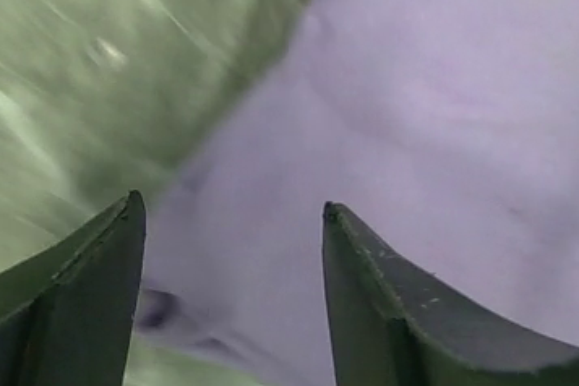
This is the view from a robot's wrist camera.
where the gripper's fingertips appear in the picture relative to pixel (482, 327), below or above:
above
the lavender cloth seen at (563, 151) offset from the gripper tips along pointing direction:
2.8 in
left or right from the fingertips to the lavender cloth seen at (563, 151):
right
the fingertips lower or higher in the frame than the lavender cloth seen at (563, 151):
lower
